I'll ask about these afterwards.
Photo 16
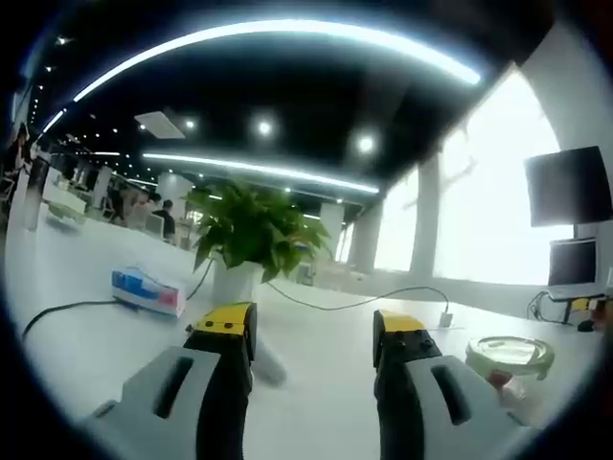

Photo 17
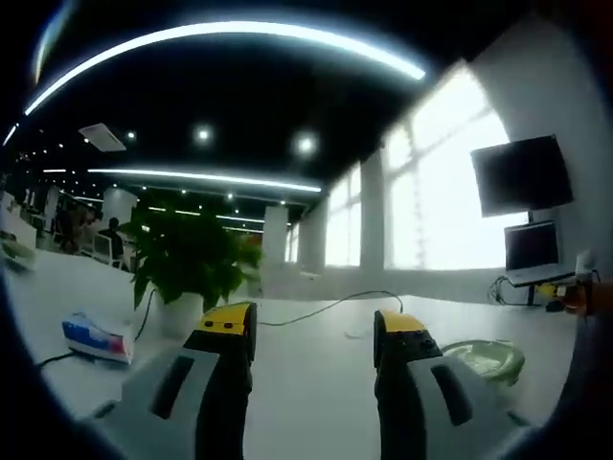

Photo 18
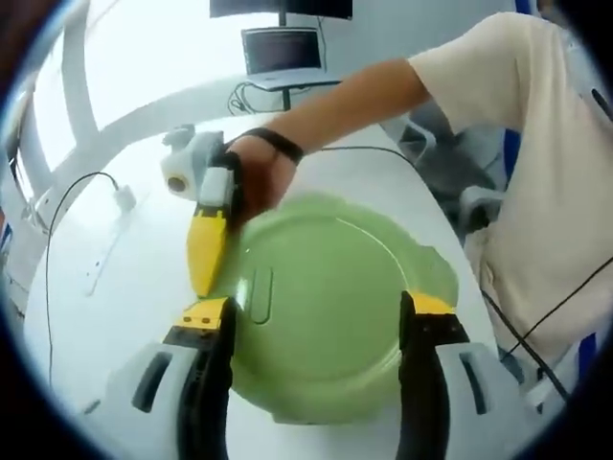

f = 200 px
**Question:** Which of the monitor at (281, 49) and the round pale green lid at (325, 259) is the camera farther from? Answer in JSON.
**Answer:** {"result": "monitor"}

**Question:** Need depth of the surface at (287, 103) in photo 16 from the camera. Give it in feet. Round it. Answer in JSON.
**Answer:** {"result_ft": 8}

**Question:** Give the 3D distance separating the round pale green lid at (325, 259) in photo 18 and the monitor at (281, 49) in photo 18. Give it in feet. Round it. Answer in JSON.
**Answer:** {"result_ft": 3}

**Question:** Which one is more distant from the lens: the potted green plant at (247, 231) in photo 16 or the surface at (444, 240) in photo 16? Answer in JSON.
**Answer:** {"result": "surface at (444, 240) in photo 16"}

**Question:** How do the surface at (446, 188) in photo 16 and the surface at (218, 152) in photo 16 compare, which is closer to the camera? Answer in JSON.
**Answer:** {"result": "surface at (446, 188) in photo 16"}

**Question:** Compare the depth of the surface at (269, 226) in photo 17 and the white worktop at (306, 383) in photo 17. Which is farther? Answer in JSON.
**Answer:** {"result": "surface at (269, 226) in photo 17"}

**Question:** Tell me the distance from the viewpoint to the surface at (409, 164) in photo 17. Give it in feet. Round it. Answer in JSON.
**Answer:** {"result_ft": 7}

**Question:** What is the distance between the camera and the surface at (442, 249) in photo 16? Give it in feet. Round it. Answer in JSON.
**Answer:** {"result_ft": 7}

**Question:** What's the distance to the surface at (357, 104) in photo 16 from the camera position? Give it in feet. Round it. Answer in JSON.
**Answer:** {"result_ft": 8}

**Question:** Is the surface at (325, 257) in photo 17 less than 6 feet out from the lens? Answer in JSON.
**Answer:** {"result": false}

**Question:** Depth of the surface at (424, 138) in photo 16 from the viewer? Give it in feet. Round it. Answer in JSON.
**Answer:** {"result_ft": 8}

